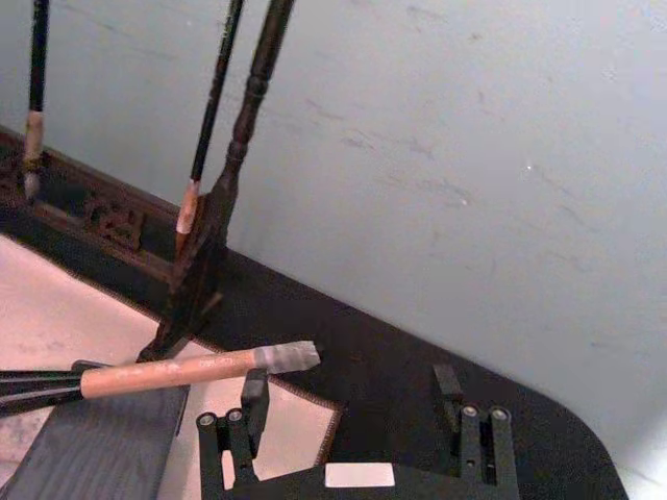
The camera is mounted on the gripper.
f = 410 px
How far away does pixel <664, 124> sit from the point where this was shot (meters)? ~0.331m
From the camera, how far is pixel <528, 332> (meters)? ~0.425m
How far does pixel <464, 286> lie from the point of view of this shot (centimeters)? ~42.4cm
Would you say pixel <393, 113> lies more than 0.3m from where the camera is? yes
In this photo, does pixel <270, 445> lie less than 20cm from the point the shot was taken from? no
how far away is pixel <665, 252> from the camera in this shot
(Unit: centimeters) ~36.5cm
